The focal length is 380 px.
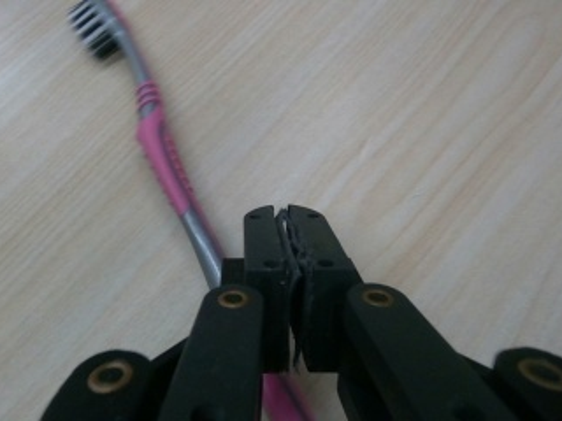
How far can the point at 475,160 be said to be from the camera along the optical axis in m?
0.127

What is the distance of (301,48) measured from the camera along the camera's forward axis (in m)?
0.143

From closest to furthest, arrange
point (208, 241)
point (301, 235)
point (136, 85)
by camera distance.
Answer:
1. point (301, 235)
2. point (208, 241)
3. point (136, 85)

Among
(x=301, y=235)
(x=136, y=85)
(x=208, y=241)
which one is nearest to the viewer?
(x=301, y=235)

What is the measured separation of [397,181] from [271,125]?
0.046m

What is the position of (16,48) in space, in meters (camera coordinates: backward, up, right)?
(-0.146, 0.067, -0.108)

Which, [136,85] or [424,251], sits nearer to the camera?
[424,251]

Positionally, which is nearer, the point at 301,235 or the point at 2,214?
the point at 301,235

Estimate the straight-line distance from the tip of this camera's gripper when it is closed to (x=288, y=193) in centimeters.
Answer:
1.6

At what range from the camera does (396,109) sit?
0.439ft

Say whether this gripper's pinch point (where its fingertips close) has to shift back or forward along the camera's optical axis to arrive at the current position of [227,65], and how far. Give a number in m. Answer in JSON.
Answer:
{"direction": "forward", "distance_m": 0.028}

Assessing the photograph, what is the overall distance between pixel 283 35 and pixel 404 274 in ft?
0.320

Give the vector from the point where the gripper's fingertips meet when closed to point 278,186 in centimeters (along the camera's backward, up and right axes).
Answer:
(-1.1, 1.4, -0.2)

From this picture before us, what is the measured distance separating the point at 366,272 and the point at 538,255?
5.0 centimetres

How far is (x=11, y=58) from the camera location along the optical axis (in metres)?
0.144

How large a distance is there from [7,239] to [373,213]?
11.9 cm

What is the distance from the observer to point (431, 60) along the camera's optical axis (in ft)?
0.460

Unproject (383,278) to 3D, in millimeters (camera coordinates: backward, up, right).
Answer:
(-114, -20, 30)

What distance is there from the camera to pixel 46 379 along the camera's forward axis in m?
0.104

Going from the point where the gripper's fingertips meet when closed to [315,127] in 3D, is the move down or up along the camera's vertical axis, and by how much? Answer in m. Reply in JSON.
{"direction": "up", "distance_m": 0.035}

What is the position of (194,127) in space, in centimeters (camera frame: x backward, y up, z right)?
(-13.2, 2.9, -3.1)

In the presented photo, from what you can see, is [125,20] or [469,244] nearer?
[469,244]

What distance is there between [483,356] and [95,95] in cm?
15.2

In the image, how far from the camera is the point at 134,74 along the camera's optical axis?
5.42 inches

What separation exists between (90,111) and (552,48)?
167 mm

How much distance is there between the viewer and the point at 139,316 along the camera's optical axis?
0.362ft

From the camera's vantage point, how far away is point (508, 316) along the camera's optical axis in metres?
0.110
